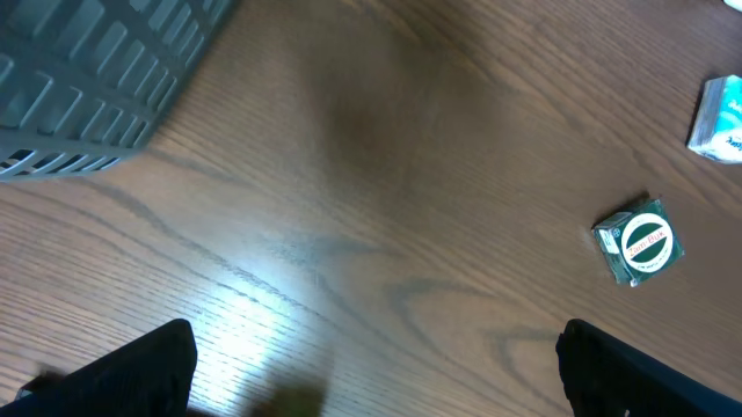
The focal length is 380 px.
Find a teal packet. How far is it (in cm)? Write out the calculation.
Position in the image: (718, 116)
Endpoints: (714, 78), (714, 160)
Span in pixels = 160 − 78 = 82 px
Actual span ≈ 8.2 cm
Depth = focal length × actual span / span in pixels = 380 × 8.2 / 82 = 38.0 cm
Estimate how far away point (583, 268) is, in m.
0.369
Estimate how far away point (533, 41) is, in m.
0.357
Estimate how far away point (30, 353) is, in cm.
29.8
